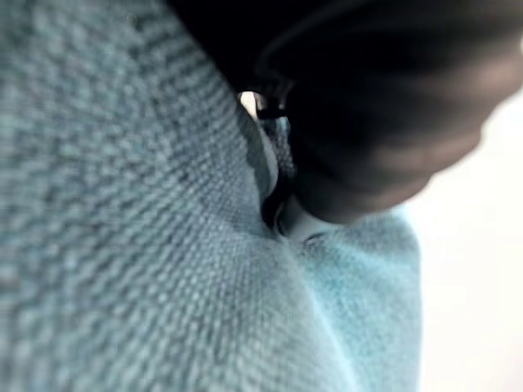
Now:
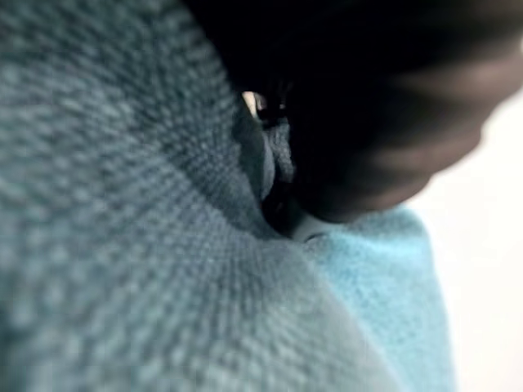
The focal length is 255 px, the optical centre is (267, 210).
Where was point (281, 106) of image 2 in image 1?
on the gripper
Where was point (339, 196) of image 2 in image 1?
on the gripper
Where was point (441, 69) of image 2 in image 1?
on the gripper
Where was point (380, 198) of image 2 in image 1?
on the gripper
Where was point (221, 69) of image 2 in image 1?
on the gripper
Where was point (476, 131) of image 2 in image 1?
on the gripper
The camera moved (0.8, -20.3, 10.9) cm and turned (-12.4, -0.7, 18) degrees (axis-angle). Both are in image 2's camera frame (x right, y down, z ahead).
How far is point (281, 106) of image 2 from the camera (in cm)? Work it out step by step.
Same point in image 1: it moves with the camera, so can't triangulate
Depth by eye ≈ 9.3 cm
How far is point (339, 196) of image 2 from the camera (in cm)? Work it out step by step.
Same point in image 1: it moves with the camera, so can't triangulate
Depth by eye ≈ 7.6 cm
